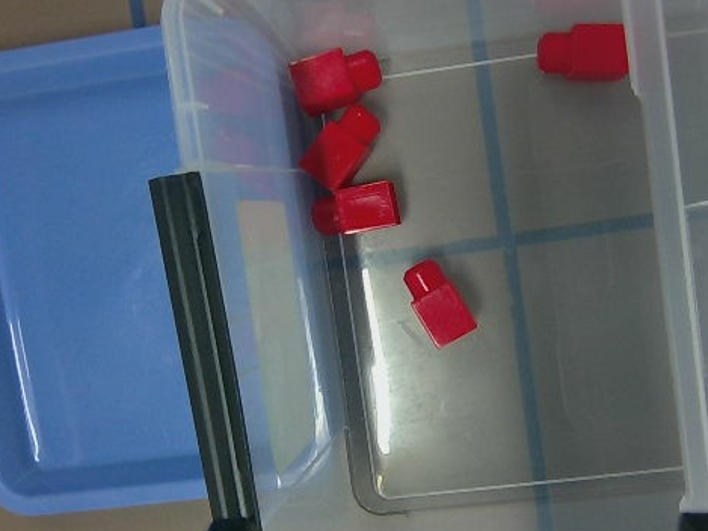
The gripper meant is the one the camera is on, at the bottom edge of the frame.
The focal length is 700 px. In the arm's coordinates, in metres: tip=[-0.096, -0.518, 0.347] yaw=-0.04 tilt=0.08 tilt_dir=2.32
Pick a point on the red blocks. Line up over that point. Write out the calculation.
Red blocks: pixel (440, 300)
Where the gripper would land: (454, 336)
Error right in the picture ≈ -0.009 m
Error up in the picture ≈ 0.024 m
Picture right, in the arm's axes = (cos(yaw), sin(yaw)) = (cos(-0.04), sin(-0.04)) = (0.999, -0.040)
Picture up, in the arm's axes = (-sin(yaw), cos(yaw)) = (0.040, 0.999)
Move = error right × picture right + error up × picture up = -0.009 × (0.999, -0.040) + 0.024 × (0.040, 0.999) = (-0.008, 0.024) m
New position = tip + move = (-0.096, -0.518) + (-0.008, 0.024) = (-0.104, -0.494) m
Length of the move = √((-0.008)² + 0.024²) = 0.025 m
Lined up before moving (within 0.02 m)? 0.025 ≥ 0.02, so no
